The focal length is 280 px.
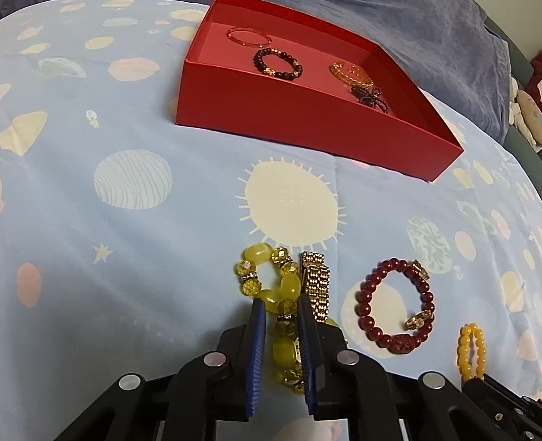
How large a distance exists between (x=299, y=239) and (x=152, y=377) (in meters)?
0.10

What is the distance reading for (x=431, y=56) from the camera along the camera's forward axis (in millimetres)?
913

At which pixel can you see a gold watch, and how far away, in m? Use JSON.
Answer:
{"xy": [316, 285], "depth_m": 0.141}

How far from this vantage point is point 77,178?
13.0 cm

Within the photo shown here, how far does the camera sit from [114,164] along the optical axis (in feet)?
0.47

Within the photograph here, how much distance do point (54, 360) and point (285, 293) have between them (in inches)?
4.49

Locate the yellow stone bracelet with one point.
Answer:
[266, 276]

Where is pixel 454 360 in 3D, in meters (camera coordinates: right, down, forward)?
(0.125, 0.095, 0.144)

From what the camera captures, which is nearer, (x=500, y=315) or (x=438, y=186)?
(x=500, y=315)

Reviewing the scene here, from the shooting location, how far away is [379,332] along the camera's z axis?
13.5 cm

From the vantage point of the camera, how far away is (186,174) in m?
0.16

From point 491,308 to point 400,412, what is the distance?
0.20 metres

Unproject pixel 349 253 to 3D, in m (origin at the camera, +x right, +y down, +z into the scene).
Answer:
(0.048, 0.020, 0.164)

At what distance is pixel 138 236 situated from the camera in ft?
0.41

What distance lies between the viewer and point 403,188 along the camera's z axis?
22.3cm

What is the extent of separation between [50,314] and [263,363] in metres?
0.10

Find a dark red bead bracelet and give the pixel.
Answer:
(395, 306)

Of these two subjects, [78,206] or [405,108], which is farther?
[405,108]

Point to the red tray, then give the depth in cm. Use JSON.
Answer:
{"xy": [325, 117], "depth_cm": 17.9}

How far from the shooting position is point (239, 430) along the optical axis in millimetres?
93

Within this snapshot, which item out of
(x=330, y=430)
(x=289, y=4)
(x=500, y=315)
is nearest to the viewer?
(x=330, y=430)
